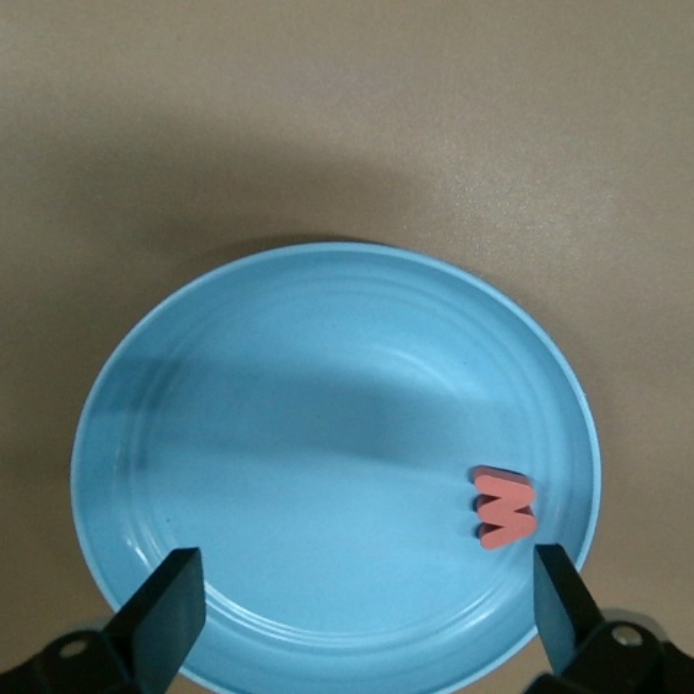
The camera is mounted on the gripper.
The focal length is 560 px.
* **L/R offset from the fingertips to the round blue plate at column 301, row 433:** 0.03 m to the left
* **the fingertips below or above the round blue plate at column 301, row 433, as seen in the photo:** below
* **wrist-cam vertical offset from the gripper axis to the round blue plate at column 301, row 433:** 0.02 m up
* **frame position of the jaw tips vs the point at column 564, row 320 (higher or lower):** lower
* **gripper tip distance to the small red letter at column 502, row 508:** 0.08 m
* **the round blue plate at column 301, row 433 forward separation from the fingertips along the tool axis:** 0.06 m
